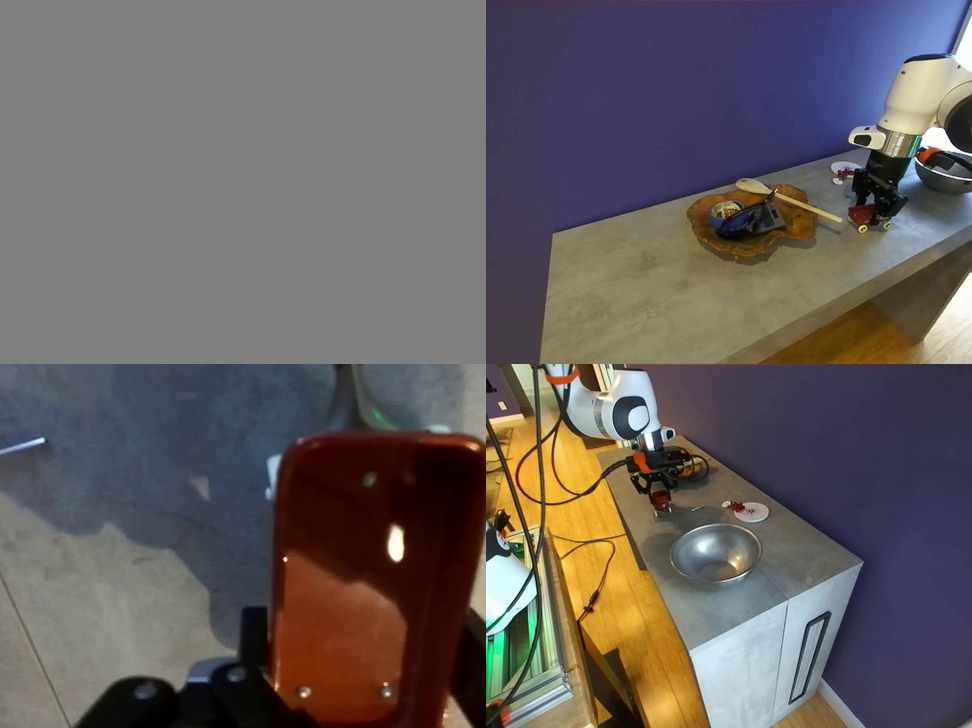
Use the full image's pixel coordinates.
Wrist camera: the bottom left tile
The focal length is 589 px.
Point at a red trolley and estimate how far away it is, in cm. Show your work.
Pixel: (378, 603)
Opposite edges: (272, 588), (469, 605)
Span in pixels = √((469 - 272)² + (605 - 588)²) = 198 px
Physical span ≈ 5.1 cm
Depth = focal length × physical span / span in pixels = 589 × 5.1 / 198 = 15.2 cm
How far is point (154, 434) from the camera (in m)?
0.168
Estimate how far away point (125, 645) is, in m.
0.197
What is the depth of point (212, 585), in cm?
18.8
